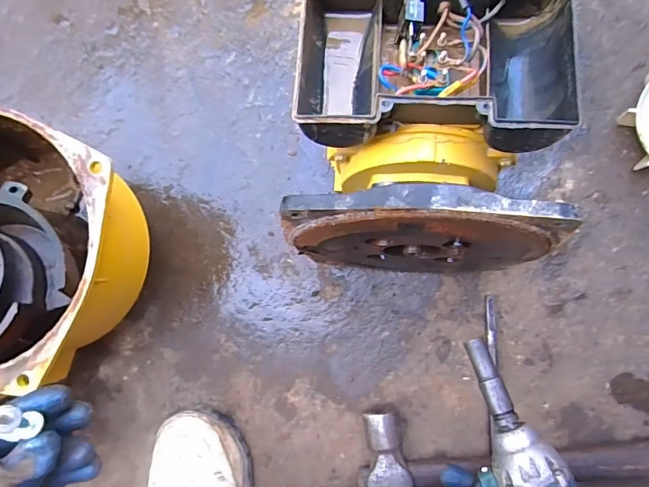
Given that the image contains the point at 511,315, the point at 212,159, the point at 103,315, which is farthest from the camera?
the point at 212,159

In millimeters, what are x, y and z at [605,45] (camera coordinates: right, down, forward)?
(336, -235, 518)

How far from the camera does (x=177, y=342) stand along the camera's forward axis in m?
0.53

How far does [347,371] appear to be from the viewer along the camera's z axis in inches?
19.98

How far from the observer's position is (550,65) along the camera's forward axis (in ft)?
1.11

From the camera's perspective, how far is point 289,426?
1.667 feet

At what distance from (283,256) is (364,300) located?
11.0 cm

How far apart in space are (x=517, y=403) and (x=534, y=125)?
1.125ft

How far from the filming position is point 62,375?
47.7cm

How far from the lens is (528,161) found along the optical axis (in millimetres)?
515

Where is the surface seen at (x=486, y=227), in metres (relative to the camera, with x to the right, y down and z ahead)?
(0.115, -0.011, 0.306)

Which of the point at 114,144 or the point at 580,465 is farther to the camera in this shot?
the point at 114,144

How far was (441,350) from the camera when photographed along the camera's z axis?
1.631 ft

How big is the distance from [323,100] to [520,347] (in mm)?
352

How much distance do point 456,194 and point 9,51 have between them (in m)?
0.62

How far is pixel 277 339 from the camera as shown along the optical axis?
52.2 centimetres

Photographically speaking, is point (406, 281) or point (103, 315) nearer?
point (103, 315)

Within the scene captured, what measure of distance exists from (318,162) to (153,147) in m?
0.21

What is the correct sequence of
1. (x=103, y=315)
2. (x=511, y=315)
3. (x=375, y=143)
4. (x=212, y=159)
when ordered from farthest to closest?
(x=212, y=159), (x=511, y=315), (x=103, y=315), (x=375, y=143)

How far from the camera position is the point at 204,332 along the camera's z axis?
533 mm

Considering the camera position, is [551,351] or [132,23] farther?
[132,23]

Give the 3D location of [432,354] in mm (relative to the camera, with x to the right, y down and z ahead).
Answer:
(126, 129, 499)

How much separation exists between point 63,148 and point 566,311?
53.2 cm
